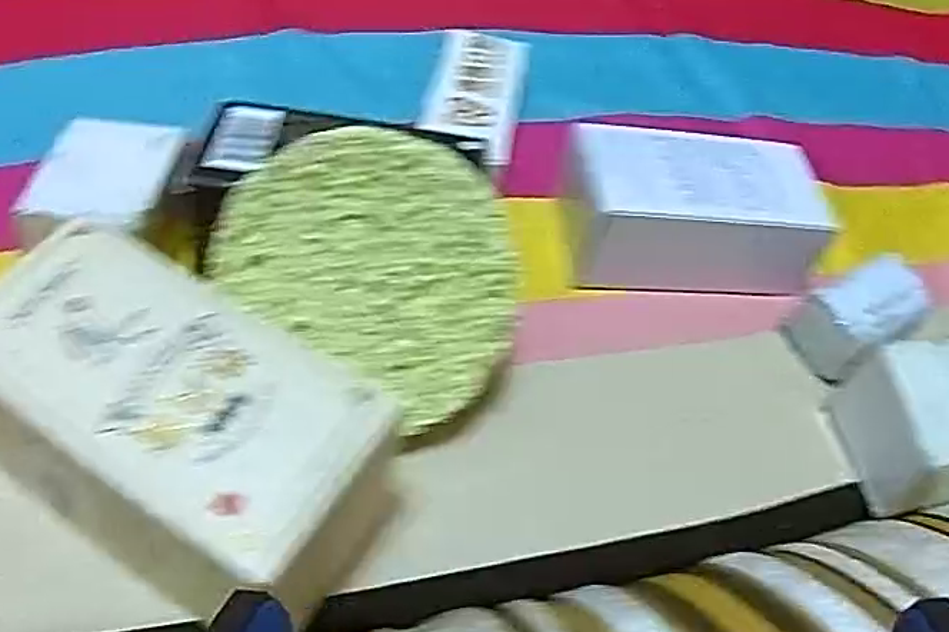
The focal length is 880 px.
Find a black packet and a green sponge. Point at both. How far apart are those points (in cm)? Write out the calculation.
Black packet: at (246, 145), depth: about 22.3 cm
Green sponge: at (366, 270), depth: about 20.7 cm
Offset in the image plane: about 5.5 cm
Depth offset = 22.3 - 20.7 = 1.6 cm
Straight-line distance = sqrt(offset in the image plane^2 + depth offset^2) = sqrt(5.5^2 + 1.6^2) = 5.7 cm
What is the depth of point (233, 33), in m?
0.313
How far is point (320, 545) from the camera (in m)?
0.159
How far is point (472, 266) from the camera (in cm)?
21.1
